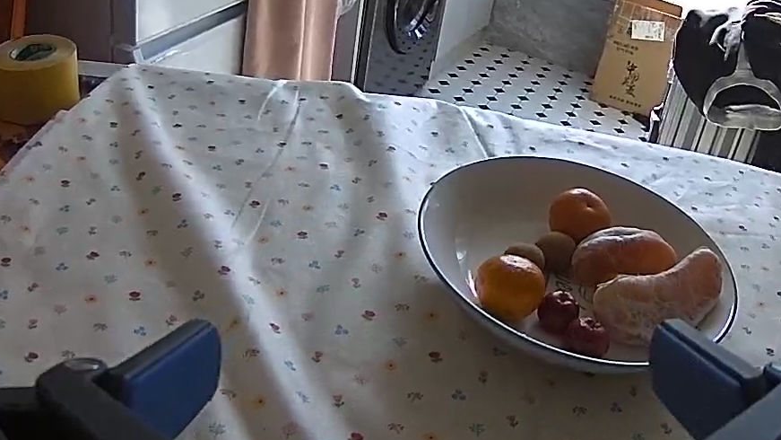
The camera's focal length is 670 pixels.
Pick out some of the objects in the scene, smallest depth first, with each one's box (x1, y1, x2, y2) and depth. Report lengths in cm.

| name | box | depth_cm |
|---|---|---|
| red fruit | [564, 315, 610, 357] | 35.3 |
| orange fruit | [474, 253, 547, 321] | 36.7 |
| red fruit | [536, 290, 579, 334] | 37.2 |
| orange fruit | [548, 188, 613, 242] | 43.4 |
| white bowl | [419, 157, 737, 374] | 44.7 |

